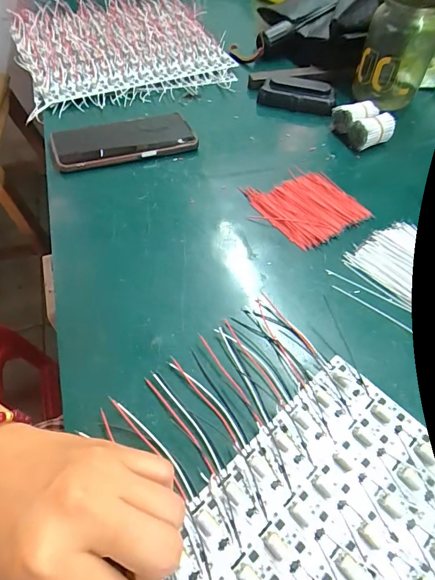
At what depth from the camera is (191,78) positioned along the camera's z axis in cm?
53.3

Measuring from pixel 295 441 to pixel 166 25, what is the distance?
658 mm

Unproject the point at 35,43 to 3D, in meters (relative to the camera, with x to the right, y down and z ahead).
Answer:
(-0.272, -0.368, 0.548)

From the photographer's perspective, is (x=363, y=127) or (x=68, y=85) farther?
(x=68, y=85)

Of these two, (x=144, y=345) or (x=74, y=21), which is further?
(x=74, y=21)

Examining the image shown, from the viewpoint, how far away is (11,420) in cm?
20.7

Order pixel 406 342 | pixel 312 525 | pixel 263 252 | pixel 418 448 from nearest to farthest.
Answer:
1. pixel 312 525
2. pixel 418 448
3. pixel 406 342
4. pixel 263 252

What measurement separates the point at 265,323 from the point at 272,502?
12.9 centimetres

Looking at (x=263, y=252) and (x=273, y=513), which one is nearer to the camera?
(x=273, y=513)

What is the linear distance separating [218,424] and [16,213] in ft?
2.88

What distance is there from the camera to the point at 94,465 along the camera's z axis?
17.8cm

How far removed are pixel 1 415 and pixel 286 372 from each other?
188 mm

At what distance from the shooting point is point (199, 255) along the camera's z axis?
0.35m

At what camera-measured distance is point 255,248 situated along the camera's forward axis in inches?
14.19

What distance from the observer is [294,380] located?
0.28m

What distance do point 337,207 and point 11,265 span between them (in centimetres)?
109.5

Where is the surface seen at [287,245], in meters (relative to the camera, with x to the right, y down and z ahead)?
(0.068, -0.043, 0.357)

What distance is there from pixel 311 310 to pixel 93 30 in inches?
22.73

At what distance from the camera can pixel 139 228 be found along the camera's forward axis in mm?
363

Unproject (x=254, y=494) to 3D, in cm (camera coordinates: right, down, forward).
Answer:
(2.3, 12.7, 22.9)

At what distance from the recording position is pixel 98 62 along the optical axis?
528mm

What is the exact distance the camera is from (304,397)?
0.27m

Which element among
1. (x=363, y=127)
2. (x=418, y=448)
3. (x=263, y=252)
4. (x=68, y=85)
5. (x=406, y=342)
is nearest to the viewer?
(x=418, y=448)
